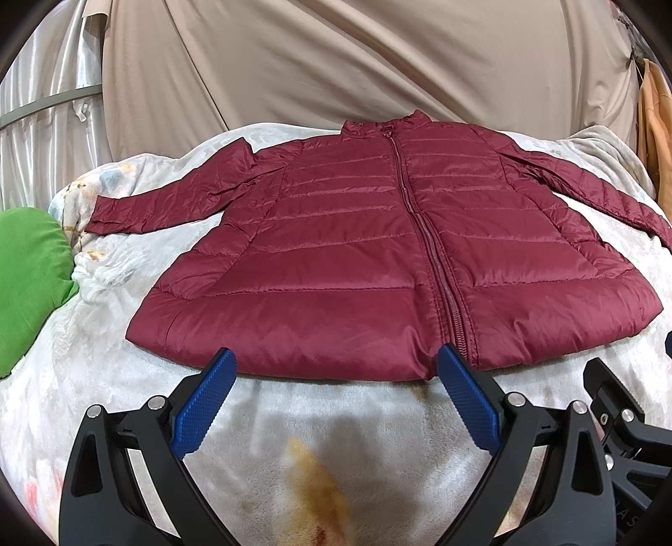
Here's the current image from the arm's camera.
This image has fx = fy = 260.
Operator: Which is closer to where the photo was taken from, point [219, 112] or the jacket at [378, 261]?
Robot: jacket at [378, 261]
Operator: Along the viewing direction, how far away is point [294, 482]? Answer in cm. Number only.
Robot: 9.0
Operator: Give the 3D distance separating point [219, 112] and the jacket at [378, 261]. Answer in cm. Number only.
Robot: 60.2
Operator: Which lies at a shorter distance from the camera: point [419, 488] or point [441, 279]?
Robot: point [419, 488]
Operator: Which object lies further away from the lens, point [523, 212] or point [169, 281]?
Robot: point [523, 212]
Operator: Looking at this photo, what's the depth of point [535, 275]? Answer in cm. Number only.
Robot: 12.7
